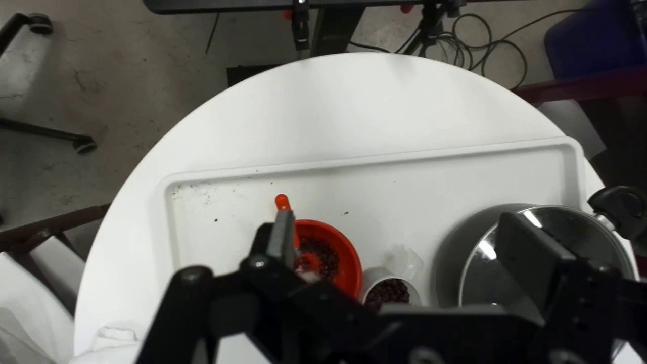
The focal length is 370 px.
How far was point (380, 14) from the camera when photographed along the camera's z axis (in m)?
1.354

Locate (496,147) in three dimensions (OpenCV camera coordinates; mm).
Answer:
(266, -52, 568)

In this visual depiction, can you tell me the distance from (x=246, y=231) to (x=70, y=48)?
1.104m

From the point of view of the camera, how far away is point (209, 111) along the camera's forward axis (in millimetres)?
551

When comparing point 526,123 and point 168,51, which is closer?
point 526,123

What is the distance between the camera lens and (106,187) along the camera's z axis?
4.105ft

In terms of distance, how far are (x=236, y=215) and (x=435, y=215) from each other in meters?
0.308

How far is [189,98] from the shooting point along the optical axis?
127.0 centimetres

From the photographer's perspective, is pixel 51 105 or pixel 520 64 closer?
pixel 51 105

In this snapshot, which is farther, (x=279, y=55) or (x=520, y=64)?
(x=520, y=64)

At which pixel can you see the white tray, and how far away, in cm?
[430, 182], 58.3 cm

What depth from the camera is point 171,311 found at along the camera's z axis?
3.61 inches

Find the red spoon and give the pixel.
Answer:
(282, 202)

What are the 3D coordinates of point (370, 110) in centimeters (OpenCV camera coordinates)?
(7.5, -11.2, 57.7)

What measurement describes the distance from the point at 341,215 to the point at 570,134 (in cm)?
125.4

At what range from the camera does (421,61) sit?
583 mm

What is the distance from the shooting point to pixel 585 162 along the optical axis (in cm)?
59.7

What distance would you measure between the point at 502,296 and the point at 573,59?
1.158m

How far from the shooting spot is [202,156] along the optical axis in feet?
1.810
